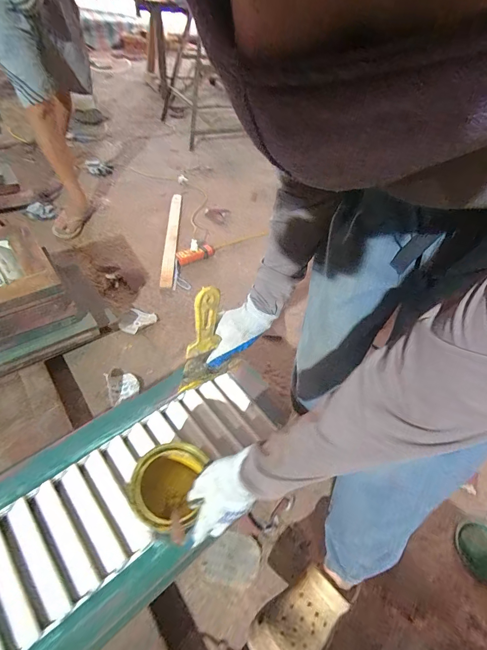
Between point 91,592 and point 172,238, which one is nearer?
point 91,592

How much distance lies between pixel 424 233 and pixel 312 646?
0.653m

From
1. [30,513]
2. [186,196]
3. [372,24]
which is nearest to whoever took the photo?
[372,24]

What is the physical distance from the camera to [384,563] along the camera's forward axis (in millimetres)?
567

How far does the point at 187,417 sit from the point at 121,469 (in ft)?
0.473

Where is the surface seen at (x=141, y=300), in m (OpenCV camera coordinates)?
(-0.362, -0.085, 1.203)

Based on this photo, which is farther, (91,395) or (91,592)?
(91,395)

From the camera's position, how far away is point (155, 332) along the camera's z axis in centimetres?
111.9

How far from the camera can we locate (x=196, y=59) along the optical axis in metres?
2.032

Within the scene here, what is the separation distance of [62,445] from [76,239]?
105.3cm

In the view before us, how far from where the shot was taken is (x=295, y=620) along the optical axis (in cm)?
56.1

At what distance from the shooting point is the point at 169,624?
66.2 centimetres

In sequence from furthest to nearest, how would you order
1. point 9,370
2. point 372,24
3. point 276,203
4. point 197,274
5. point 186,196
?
point 186,196, point 197,274, point 9,370, point 276,203, point 372,24

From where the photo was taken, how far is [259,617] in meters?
0.578

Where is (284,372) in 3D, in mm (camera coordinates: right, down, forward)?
(130, 149, 1065)

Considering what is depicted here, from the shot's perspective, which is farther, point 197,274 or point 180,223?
point 180,223

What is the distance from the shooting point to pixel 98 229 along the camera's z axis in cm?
147.4

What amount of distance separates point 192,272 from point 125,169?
0.945 meters

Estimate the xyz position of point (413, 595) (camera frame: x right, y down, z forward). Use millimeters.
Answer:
(363, 576, 723)

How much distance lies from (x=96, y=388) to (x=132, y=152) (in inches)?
65.01

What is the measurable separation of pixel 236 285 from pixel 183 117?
5.887 feet

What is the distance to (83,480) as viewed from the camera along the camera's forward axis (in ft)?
1.824

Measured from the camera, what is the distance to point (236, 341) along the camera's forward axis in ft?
1.648
